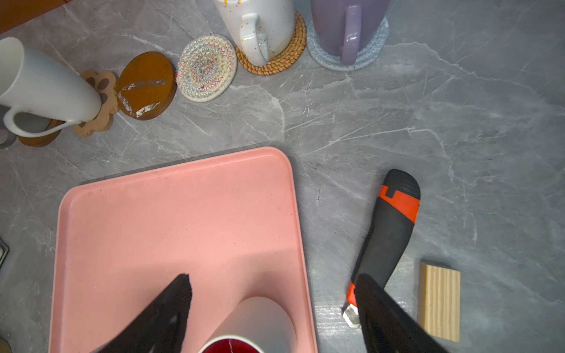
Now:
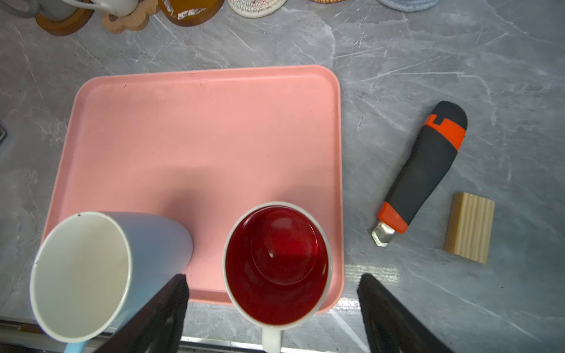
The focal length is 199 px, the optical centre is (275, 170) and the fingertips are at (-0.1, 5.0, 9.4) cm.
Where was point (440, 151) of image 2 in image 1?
[397, 225]
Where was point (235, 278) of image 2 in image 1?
out of view
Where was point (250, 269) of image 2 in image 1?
out of view
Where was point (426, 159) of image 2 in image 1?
[384, 235]
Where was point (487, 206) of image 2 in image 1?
[452, 278]
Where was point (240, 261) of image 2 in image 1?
out of view
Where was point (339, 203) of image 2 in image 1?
[305, 284]
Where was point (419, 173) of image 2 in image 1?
[379, 250]
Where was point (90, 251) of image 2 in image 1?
out of view
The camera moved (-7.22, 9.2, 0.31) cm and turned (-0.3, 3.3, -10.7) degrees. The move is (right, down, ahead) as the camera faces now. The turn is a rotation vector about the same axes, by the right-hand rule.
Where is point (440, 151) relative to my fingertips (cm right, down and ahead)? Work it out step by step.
Same point in image 1: (397, 225)
Lens distortion: small
Corrected for the turn = (397, 225) rotated by (0.3, -3.3, 10.7) degrees = (370, 242)
Shift in y = 242 - 151 = 91 px
Pixels from centre = 242 - 170 = 72 px
Depth = (focal length × move down - pixels from centre × move ahead) / shift = (199 × 9.2 - 72 × 0.31) / 91 = (1830.8 - 22.32) / 91 = 1808.48 / 91 = 19.9 cm
Right of the camera = (x - centre x) × depth / focal length = (440 - 275) × 19.9 / 199 = 16.5 cm
Down from the camera = (y - centre y) × depth / focal length = (151 - 170) × 19.9 / 199 = -1.9 cm
Offset = (right, down, depth) - fingertips = (16.5, -1.9, 19.9) - (-0.1, 5.0, 9.4) = (16.6, -6.9, 10.5) cm
Would closing now pinch that exact spot? no
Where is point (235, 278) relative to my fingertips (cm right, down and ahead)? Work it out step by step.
Same point in image 1: out of view, so can't triangulate
Estimated depth ≈ 16.4 cm
Right of the camera ≈ -3.3 cm
Down from the camera ≈ 8.4 cm
Offset = (right, down, depth) - fingertips = (-3.3, 8.4, 16.4) - (-0.1, 5.0, 9.4) = (-3.2, 3.4, 7.0) cm
Would closing now pinch that exact spot? no
